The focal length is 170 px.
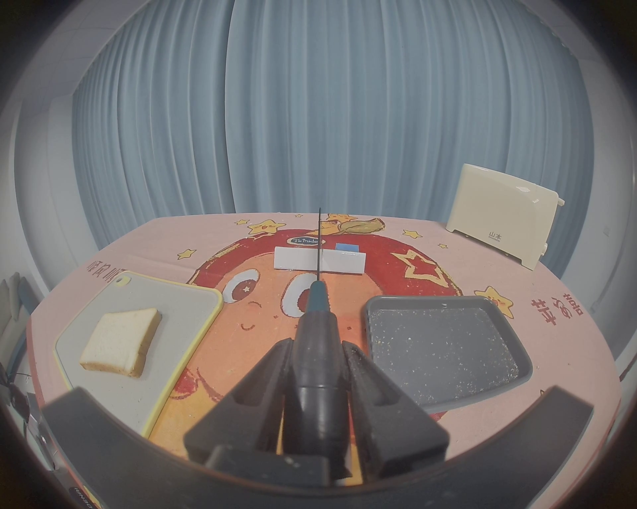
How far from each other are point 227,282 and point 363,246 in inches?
8.21

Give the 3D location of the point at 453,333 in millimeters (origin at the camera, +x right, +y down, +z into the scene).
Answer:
(123, 72, 123)

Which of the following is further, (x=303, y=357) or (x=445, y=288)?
(x=445, y=288)

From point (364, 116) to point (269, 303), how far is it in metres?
0.892

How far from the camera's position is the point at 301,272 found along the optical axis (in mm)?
215

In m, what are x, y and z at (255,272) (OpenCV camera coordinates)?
(-0.082, 0.023, 0.217)

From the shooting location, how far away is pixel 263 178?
2.824ft

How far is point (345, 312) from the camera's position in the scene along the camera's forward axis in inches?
6.34

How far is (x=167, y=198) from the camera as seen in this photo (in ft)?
3.232

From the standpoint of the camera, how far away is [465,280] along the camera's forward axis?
0.193 meters

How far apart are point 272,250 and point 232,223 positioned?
0.186m

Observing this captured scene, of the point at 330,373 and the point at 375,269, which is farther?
the point at 375,269

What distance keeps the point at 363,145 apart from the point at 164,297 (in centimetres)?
90.4

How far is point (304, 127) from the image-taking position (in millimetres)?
703

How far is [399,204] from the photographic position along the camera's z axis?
0.863m

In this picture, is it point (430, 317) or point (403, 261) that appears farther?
point (403, 261)

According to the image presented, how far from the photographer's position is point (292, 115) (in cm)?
70.2
